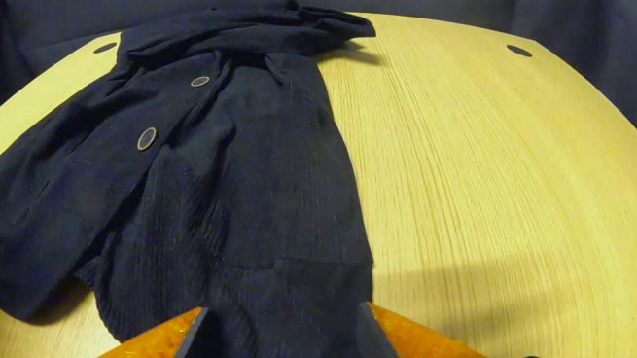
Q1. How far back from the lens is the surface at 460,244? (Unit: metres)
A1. Maybe 0.179 metres.

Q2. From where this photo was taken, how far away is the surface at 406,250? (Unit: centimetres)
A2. About 17.7 centimetres from the camera.

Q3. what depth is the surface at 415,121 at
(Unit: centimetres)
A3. Its depth is about 27.6 centimetres.

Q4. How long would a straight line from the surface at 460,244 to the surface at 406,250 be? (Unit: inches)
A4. My estimate is 1.4 inches.

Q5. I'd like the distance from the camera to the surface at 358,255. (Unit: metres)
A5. 0.173 metres from the camera.

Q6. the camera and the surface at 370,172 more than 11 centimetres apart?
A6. Yes

